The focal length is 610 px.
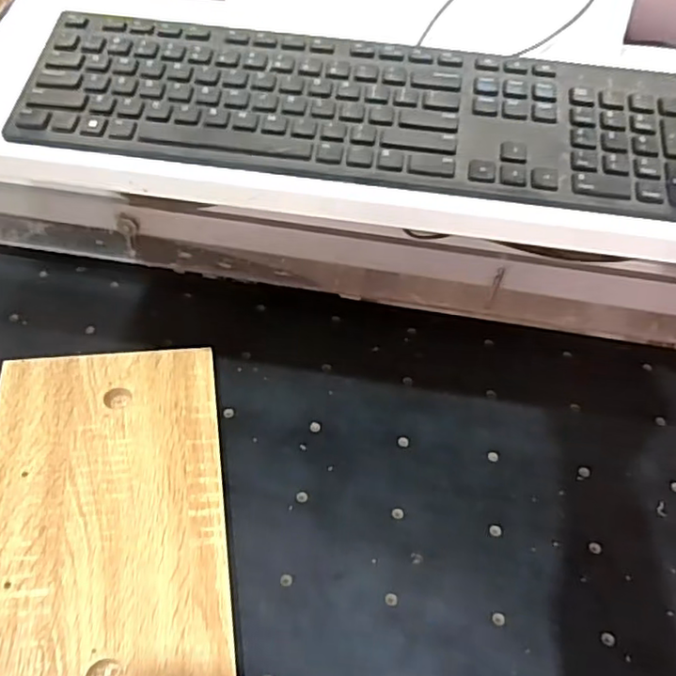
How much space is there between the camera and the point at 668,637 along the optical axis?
0.463 metres

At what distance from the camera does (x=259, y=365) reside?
61.8 cm

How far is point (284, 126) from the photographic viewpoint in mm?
409

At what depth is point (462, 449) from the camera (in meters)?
0.567

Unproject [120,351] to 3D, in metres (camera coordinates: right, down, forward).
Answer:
(-0.221, 0.014, 0.614)

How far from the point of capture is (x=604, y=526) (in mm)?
528

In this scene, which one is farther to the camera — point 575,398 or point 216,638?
point 575,398

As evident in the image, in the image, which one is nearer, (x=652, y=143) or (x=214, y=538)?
(x=652, y=143)

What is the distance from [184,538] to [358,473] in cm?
16.2

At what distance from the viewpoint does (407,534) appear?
0.504 m

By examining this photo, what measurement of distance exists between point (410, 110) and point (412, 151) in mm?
37

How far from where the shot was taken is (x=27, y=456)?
0.502m

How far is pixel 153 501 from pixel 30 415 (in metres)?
0.149

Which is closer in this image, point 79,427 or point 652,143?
point 652,143

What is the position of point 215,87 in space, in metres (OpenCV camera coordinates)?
(-0.082, -0.164, 0.424)

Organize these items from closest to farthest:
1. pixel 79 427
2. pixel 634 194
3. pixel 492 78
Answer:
1. pixel 634 194
2. pixel 492 78
3. pixel 79 427

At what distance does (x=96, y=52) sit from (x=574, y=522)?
20.49 inches

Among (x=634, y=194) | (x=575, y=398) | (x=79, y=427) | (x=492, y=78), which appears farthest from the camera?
(x=575, y=398)

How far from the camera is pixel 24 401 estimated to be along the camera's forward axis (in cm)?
54.2

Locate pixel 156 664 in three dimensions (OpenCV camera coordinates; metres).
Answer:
(-0.126, 0.226, 0.397)

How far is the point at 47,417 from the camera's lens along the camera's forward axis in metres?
0.531

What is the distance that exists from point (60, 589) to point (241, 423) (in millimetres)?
208

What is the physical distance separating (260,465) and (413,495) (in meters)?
0.136
